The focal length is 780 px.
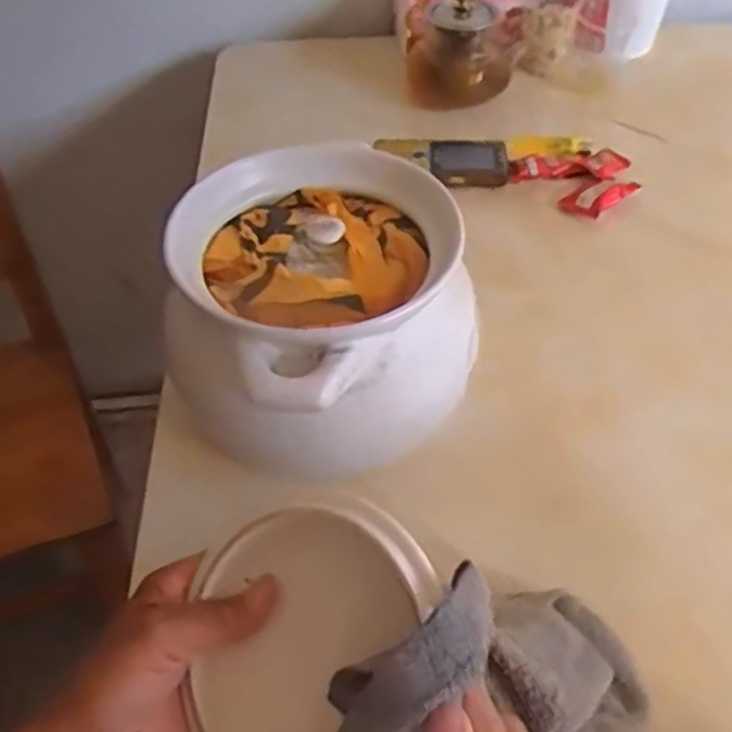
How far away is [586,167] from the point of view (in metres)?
0.724

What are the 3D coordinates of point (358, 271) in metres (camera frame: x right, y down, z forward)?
(-0.005, -0.059, 0.488)

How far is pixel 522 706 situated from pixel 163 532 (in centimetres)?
24.3

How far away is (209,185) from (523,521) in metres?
0.298

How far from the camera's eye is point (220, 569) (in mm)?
405

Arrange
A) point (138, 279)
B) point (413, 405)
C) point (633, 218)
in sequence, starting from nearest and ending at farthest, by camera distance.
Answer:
point (413, 405) < point (633, 218) < point (138, 279)

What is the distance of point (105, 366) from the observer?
4.503ft

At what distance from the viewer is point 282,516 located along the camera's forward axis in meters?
0.392

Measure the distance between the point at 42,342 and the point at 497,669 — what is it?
0.824 metres

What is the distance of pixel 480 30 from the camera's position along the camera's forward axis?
777 millimetres

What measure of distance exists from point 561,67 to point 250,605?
2.261 ft

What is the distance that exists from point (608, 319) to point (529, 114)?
0.310 metres

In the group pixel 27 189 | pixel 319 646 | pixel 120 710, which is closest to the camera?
pixel 120 710

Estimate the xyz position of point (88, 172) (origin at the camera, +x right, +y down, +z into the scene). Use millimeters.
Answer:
(-379, -265, 1072)

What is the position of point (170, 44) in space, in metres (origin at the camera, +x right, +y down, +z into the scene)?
(-0.260, -0.428, 1.044)

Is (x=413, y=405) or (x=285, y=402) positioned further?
(x=413, y=405)

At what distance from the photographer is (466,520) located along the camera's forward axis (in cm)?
51.1

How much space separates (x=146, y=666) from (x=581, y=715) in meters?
0.212

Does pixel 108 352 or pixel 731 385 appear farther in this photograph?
pixel 108 352

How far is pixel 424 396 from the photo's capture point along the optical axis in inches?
19.14

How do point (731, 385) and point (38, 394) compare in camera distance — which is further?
point (38, 394)

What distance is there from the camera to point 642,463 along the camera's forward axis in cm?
53.6

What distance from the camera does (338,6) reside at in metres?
0.910
